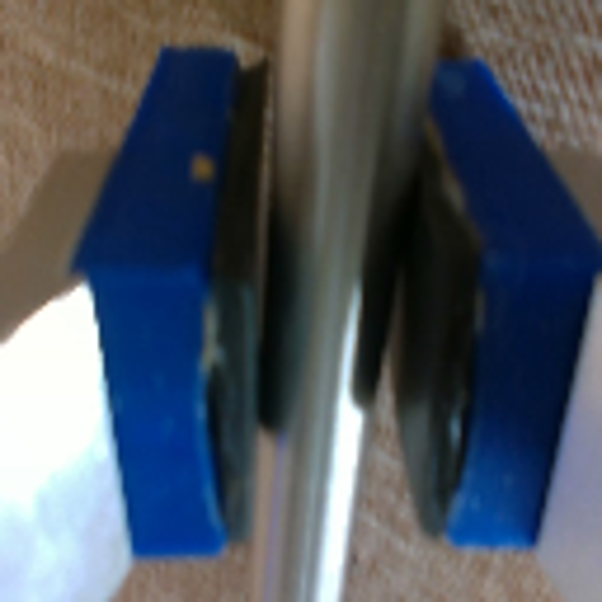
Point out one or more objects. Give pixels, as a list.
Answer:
- clench [326,355]

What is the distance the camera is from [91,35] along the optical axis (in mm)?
222
